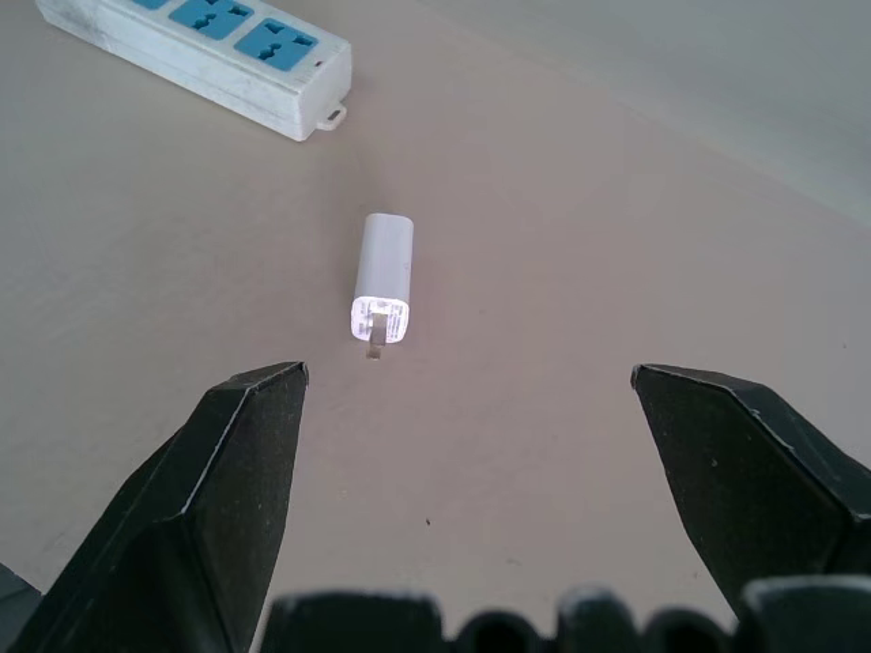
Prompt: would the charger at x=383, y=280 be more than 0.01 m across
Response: yes

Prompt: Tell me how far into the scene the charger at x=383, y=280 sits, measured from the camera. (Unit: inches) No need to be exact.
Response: 10

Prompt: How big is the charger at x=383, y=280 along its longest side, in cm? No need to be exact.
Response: 7

